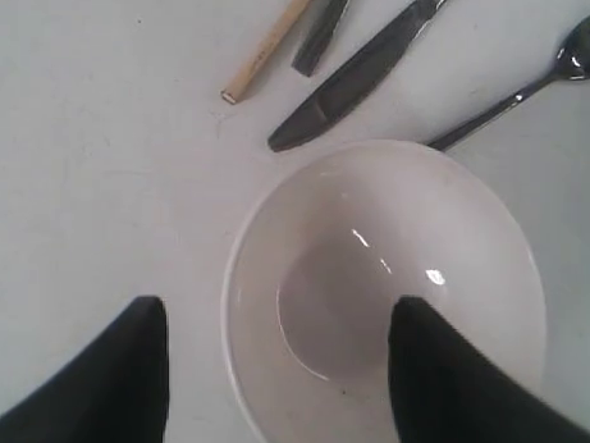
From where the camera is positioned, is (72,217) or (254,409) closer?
(254,409)

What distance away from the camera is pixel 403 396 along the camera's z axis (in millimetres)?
112

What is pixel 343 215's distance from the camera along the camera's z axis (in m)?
0.25

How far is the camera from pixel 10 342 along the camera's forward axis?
216mm

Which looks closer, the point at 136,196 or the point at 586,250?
the point at 136,196

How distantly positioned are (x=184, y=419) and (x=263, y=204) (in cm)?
8.6

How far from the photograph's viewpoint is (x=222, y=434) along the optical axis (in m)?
0.23

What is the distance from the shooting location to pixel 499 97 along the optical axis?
0.980 feet

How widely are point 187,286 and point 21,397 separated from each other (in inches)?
2.61

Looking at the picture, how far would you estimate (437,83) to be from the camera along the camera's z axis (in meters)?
0.29

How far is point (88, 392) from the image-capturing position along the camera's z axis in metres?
0.08

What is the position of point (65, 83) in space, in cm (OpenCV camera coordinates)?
(-8.8, -5.3, 23.6)

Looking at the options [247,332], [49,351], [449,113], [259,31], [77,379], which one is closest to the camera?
[77,379]

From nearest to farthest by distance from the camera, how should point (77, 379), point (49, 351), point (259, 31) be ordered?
point (77, 379) < point (49, 351) < point (259, 31)

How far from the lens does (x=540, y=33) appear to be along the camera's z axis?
313mm

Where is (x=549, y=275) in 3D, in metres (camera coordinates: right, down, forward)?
(0.112, 0.023, 0.287)

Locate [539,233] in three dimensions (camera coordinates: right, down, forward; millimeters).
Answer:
(109, 5, 290)

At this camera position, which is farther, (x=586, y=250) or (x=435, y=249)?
(x=586, y=250)

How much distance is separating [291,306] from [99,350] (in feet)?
0.51

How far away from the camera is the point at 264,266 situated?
0.813 feet

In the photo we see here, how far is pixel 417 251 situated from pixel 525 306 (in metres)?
0.04

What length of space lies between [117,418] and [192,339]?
0.15 m

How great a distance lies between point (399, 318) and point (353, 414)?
13.3 centimetres
